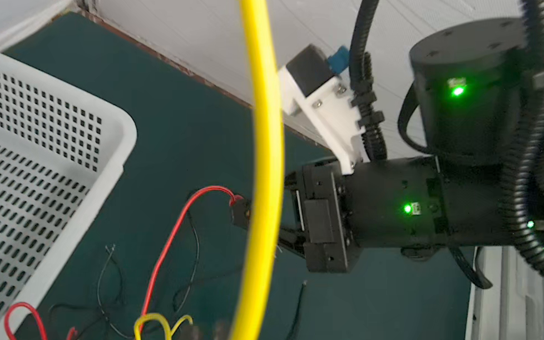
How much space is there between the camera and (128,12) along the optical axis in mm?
645

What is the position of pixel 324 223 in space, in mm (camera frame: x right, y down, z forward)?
(30, 30, 252)

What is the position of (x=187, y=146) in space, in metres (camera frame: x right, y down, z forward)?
(-0.121, -0.032, 0.513)

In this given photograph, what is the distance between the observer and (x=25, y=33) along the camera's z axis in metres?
0.546

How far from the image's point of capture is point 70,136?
405mm

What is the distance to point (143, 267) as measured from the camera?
0.408 m

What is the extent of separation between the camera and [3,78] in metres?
0.378

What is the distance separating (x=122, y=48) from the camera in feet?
1.906

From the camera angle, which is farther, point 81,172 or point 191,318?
point 81,172

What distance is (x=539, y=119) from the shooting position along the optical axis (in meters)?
0.196

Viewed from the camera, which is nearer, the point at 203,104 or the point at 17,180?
the point at 17,180

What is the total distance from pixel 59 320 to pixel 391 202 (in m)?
0.325

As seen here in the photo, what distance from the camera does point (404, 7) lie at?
0.474 metres

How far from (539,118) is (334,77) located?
0.394 feet

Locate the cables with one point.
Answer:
[268, 160]

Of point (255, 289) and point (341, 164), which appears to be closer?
point (255, 289)

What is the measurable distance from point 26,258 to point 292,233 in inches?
11.30

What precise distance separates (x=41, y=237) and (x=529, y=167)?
41.9cm
